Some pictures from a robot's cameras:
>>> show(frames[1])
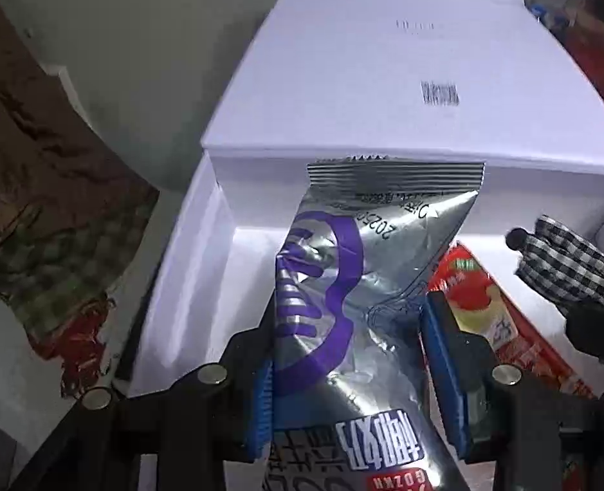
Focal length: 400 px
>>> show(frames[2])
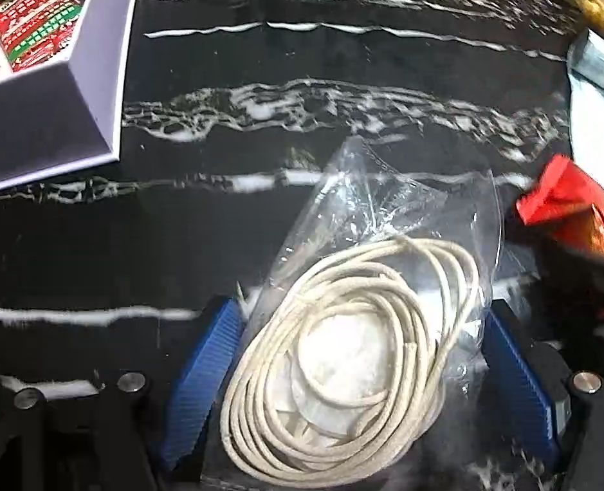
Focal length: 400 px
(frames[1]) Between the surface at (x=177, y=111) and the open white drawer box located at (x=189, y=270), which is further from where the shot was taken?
the surface at (x=177, y=111)
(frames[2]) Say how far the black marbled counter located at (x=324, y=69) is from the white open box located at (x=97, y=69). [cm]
10.9cm
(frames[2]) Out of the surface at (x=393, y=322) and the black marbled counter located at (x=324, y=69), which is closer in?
the surface at (x=393, y=322)
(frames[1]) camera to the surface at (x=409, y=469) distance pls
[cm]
7.5cm
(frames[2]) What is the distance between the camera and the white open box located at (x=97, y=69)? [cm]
13.6cm
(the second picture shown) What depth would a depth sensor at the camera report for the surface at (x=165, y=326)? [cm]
13.6cm
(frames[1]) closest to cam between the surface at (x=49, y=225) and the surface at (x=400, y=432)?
the surface at (x=400, y=432)
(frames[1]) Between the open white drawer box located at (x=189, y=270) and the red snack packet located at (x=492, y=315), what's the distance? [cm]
13.4cm
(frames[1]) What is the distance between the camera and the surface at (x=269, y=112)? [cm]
18.2cm
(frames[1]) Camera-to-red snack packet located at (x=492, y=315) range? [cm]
16.4cm
